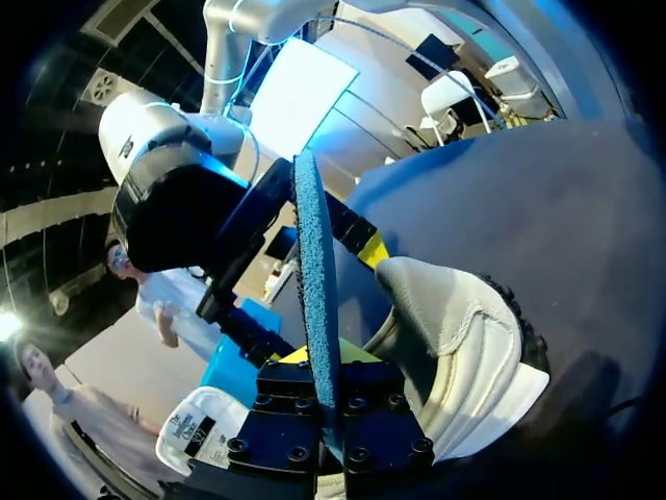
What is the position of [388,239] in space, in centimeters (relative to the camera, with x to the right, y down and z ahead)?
(10.3, -2.9, 38.7)

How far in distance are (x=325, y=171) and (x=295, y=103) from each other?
785 mm

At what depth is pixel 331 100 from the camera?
143.4 cm

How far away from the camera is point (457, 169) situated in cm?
29.9

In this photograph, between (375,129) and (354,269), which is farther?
(375,129)

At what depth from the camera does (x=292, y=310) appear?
0.65 meters

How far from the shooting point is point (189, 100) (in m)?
2.91

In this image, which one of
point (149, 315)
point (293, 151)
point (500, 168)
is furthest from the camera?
point (293, 151)

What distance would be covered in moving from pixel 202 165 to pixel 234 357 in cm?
45.2

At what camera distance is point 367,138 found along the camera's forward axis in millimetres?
1942

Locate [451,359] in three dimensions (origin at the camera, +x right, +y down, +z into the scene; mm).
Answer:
(43, 38, 65)

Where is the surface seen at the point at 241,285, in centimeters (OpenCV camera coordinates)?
(-116.0, 40.0, 267.8)

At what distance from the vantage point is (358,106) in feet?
5.90

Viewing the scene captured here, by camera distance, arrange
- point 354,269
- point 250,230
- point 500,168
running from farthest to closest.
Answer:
point 354,269, point 500,168, point 250,230

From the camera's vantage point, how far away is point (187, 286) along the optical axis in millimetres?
945

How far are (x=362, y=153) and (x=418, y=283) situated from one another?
2.21 m

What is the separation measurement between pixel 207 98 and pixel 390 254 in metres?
0.58

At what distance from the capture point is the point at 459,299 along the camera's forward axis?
6.6cm

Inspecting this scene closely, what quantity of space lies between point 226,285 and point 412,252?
245 mm

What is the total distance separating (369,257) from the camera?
0.428 ft

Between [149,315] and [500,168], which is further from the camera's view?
[149,315]

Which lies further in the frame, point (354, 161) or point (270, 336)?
point (354, 161)

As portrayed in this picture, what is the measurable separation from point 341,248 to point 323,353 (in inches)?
21.56
